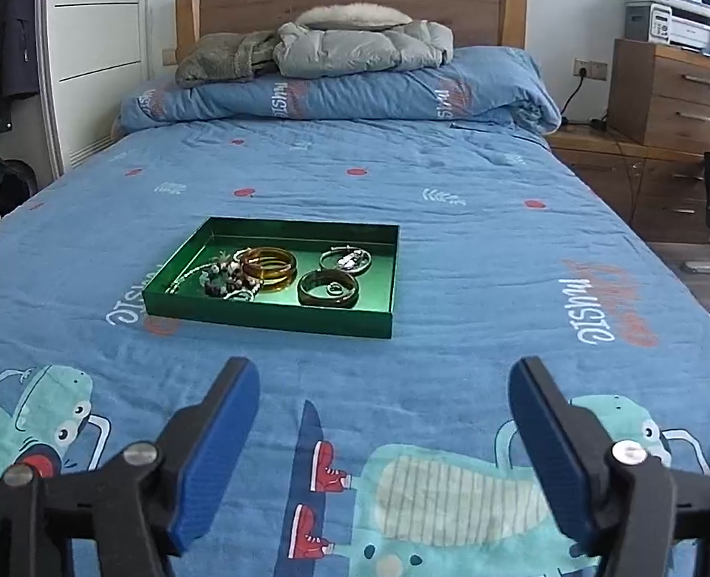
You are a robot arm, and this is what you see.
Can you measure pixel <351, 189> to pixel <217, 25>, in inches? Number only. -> 56.5
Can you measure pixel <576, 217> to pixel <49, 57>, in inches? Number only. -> 69.8
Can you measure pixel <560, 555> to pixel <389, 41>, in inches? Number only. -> 59.1
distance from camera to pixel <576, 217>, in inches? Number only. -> 30.5
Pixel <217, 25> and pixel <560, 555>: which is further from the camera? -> pixel <217, 25>
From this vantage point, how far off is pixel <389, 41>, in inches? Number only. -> 53.5
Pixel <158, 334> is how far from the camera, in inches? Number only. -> 19.4
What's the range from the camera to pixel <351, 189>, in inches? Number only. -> 34.7
